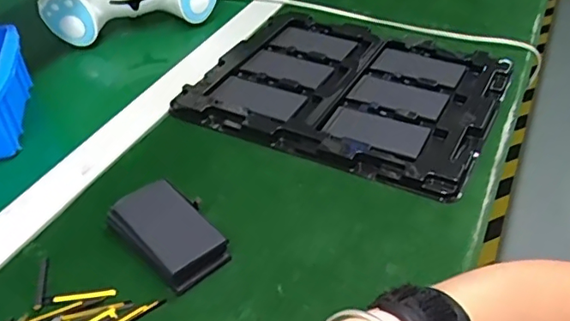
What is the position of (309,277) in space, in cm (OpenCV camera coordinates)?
(1.6, 7.9, 36.6)

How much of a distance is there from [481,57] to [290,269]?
1.187 feet

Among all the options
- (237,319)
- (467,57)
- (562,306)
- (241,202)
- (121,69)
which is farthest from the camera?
(121,69)

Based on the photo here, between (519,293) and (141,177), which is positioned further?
(141,177)

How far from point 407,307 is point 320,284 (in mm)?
121

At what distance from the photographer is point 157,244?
1.222 ft

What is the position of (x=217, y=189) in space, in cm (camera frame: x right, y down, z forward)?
(-5.5, 2.3, 44.2)

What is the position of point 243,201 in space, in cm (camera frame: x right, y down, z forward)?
(-3.2, 3.2, 42.8)

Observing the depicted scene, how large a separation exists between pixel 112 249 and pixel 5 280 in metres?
0.072

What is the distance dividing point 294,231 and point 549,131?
185 millimetres

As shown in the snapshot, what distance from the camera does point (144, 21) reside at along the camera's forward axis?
693 mm

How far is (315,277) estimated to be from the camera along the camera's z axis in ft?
1.200

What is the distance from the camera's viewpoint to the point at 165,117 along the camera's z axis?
0.527m

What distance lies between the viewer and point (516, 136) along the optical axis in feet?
1.343

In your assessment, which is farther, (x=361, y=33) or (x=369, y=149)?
(x=361, y=33)

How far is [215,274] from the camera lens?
0.371 m

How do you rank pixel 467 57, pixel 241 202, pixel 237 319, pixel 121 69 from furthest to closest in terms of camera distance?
pixel 121 69, pixel 467 57, pixel 241 202, pixel 237 319

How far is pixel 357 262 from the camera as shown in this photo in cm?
37.6

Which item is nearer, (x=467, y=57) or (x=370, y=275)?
(x=370, y=275)

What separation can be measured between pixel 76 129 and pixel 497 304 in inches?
21.59

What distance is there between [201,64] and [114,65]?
15.4cm

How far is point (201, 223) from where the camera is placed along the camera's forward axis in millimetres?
384

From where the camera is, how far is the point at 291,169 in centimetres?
45.3
